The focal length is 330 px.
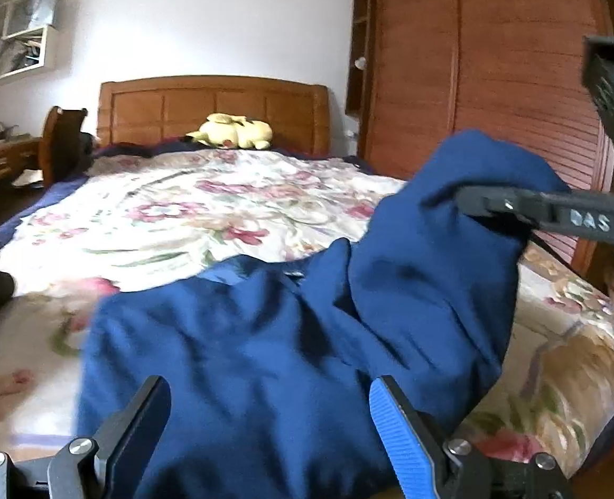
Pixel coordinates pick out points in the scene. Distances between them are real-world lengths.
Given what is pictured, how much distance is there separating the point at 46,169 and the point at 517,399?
1491 mm

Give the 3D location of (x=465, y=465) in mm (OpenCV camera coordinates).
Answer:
(42, 51, 61)

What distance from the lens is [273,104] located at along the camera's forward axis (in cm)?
190.2

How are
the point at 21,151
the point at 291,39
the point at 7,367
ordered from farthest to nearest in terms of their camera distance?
1. the point at 291,39
2. the point at 21,151
3. the point at 7,367

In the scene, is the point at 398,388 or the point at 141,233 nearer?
the point at 398,388

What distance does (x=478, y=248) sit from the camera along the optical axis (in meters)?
0.183

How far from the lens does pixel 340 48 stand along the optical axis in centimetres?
195.8

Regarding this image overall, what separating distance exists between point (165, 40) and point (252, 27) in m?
0.541

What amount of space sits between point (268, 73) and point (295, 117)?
34.9cm

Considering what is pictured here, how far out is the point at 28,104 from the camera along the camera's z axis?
1.357m

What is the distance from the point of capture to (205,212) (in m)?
0.742

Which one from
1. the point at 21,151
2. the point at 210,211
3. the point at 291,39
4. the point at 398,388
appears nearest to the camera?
the point at 398,388

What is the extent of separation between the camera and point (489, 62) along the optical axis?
36.96 inches

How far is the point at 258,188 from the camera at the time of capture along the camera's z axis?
1.088 metres

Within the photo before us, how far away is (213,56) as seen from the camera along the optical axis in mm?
1728

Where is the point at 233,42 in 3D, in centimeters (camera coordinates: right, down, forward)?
(-40.9, -133.5, 172.9)

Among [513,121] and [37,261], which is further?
[513,121]

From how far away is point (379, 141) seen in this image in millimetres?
1709

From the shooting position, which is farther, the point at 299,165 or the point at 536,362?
the point at 299,165

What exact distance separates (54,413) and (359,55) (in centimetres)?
230.0

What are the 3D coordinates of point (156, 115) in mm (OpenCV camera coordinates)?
(-848, -826, 1672)

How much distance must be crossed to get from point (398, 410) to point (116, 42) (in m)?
2.253

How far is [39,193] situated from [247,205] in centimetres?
99.6
